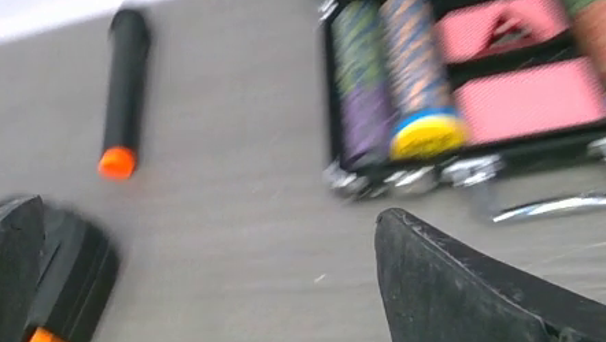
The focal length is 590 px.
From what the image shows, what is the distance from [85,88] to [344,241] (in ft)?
1.281

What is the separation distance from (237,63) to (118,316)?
0.942 ft

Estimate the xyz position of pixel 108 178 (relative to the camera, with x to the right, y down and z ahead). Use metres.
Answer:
(-0.197, 0.008, 0.579)

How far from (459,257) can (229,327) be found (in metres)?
0.364

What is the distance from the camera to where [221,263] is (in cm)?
48.5

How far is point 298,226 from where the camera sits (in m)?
0.486

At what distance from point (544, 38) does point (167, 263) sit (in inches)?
14.12

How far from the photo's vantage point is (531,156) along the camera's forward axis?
431 mm

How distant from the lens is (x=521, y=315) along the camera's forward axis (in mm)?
86

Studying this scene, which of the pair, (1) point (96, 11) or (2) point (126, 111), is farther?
(1) point (96, 11)

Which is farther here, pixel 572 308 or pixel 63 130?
pixel 63 130

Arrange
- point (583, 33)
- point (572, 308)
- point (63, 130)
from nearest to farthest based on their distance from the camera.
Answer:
point (572, 308)
point (583, 33)
point (63, 130)

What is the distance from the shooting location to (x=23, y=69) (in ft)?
2.444

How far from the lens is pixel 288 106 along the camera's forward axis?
566 millimetres

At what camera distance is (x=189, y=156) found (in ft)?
1.853

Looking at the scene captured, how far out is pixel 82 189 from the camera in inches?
22.80

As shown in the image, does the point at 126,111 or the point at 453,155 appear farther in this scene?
the point at 126,111

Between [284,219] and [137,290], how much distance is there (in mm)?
138

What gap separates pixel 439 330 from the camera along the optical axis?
0.112m

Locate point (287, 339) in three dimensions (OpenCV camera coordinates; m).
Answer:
(-0.013, 0.122, 0.433)

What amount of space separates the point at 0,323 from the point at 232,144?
17.52 inches

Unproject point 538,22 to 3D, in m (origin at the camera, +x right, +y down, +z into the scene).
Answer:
(0.190, -0.123, 0.513)

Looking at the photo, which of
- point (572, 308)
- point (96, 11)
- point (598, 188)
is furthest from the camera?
point (96, 11)
